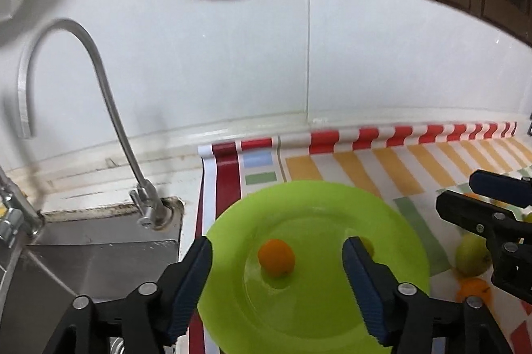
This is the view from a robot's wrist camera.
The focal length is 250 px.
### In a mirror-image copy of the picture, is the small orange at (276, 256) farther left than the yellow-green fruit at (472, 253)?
no

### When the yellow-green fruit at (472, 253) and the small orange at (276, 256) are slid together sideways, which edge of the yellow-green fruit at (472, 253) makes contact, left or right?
left

